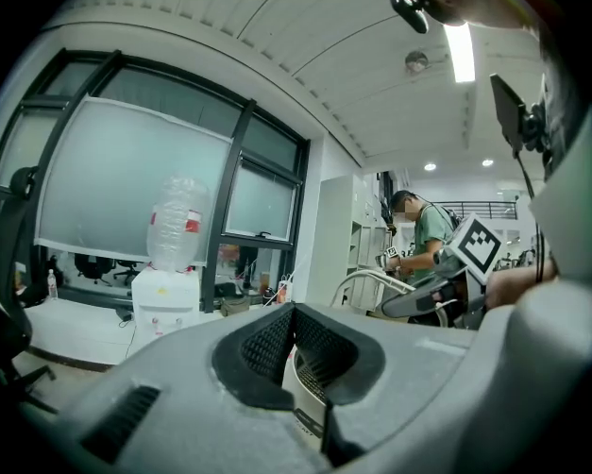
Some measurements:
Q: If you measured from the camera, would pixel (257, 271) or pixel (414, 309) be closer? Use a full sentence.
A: Between pixel (414, 309) and pixel (257, 271), the nearer to the camera turns out to be pixel (414, 309).
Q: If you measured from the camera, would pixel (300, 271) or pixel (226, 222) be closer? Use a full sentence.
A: Between pixel (226, 222) and pixel (300, 271), the nearer to the camera turns out to be pixel (226, 222).
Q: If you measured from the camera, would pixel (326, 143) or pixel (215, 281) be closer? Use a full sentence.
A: Between pixel (215, 281) and pixel (326, 143), the nearer to the camera turns out to be pixel (215, 281).
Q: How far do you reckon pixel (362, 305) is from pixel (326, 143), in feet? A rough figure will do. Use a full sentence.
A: Pixel (326, 143) lies at a distance from pixel (362, 305) of about 7 ft.
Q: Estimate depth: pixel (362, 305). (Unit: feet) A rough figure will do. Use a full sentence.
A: Along the camera's viewing axis, pixel (362, 305) is 4 ft out.
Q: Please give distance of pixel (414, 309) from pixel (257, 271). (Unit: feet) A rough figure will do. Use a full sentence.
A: The 3D distance between pixel (414, 309) and pixel (257, 271) comes to 5 ft.
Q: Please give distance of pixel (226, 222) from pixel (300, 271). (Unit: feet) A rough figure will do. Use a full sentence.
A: The distance from pixel (226, 222) to pixel (300, 271) is 3 ft.
